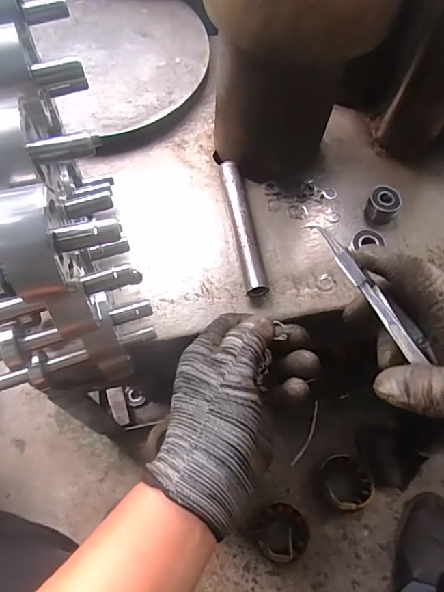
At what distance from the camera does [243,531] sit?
2.321ft

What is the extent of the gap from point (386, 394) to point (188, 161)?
0.31 m

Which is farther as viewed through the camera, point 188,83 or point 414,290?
point 188,83

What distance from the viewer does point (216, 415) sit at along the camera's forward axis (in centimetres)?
26.7

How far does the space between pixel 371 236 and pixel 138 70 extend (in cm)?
31.0

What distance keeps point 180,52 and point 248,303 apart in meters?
0.31

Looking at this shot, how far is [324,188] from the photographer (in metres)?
0.46

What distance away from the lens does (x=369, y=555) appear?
0.71 m

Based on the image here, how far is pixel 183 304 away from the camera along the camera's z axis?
0.40m

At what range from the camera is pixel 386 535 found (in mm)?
720

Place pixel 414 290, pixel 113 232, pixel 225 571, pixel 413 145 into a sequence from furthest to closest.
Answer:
1. pixel 225 571
2. pixel 413 145
3. pixel 414 290
4. pixel 113 232

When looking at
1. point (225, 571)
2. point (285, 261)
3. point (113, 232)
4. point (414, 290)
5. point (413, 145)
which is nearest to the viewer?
point (113, 232)

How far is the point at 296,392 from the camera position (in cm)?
30.4

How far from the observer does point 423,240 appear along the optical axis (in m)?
0.43

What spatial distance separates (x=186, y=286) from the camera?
0.41 metres

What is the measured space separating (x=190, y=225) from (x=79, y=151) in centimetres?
21.6

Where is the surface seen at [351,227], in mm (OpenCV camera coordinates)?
(128, -68, 437)

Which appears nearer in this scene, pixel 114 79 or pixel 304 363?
pixel 304 363

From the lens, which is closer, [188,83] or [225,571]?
[188,83]

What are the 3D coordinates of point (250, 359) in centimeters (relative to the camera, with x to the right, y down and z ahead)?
(1.8, 4.1, 28.4)

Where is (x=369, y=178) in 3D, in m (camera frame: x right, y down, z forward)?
(0.157, -0.125, 0.467)

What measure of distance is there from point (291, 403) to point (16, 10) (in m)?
0.29

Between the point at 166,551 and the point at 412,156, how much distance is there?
0.44 meters
